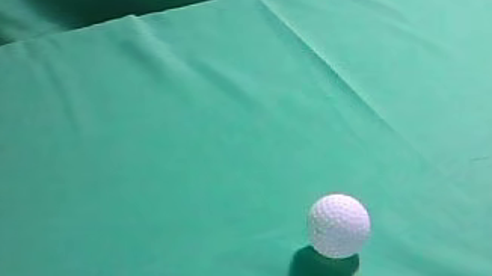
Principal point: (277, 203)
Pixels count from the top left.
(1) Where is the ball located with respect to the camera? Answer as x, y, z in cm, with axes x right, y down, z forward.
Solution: (3.7, 1.3, 43.5)
